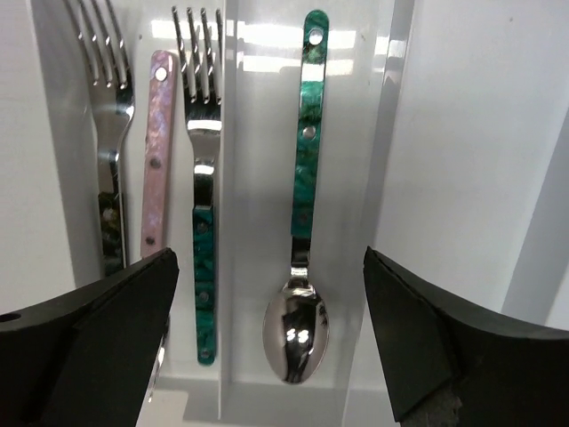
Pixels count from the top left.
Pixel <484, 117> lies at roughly 18.9 centimetres from the camera.
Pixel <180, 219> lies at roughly 20.9 centimetres from the camera.
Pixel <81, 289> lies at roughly 9.7 centimetres from the camera.
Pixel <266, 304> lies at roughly 23.0 centimetres from the camera.
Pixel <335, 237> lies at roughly 21.3 centimetres from the camera.
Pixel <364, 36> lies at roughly 17.6 centimetres from the camera.
